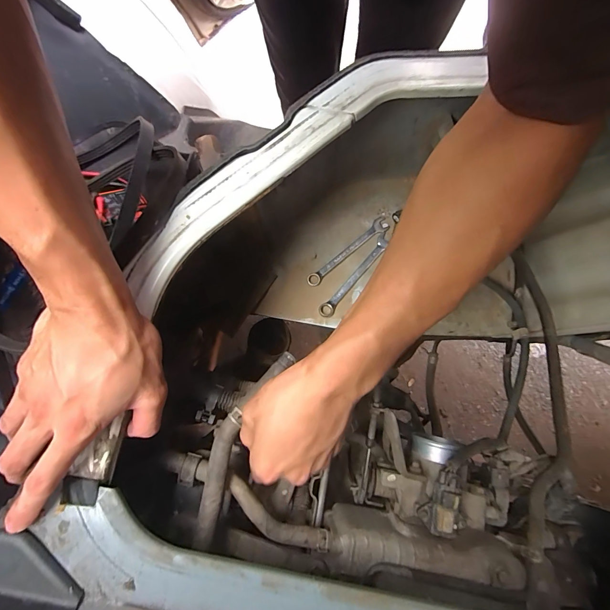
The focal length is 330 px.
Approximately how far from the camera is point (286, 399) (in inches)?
10.13

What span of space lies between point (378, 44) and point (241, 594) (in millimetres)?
680

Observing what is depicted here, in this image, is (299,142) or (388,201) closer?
(299,142)

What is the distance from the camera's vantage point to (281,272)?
0.53 m

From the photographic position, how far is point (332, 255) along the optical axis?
0.55 m

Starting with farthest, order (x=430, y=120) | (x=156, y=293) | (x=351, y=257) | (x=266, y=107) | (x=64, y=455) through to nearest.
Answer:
(x=266, y=107) > (x=351, y=257) > (x=430, y=120) > (x=156, y=293) > (x=64, y=455)

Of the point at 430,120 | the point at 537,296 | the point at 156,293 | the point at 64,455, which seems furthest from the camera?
the point at 430,120

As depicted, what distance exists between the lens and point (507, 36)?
0.603 ft

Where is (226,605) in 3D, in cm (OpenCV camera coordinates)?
(-5.8, 22.2, 24.4)

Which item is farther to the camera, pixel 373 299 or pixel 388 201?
pixel 388 201

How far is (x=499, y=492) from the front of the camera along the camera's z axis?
0.34m

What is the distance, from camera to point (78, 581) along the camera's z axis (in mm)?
245

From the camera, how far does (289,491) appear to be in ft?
1.17

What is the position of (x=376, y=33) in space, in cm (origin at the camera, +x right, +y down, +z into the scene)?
(10.6, -40.3, 49.0)

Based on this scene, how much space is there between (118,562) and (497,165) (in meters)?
0.38

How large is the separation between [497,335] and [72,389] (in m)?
0.54

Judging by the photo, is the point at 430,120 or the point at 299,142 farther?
the point at 430,120

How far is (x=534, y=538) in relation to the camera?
299 mm

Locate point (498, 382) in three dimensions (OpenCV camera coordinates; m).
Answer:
(0.589, 0.237, 1.010)

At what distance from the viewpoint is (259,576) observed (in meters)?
0.25

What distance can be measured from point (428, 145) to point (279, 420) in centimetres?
45.0

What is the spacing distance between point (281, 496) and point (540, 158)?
1.221 ft

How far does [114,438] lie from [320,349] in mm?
184
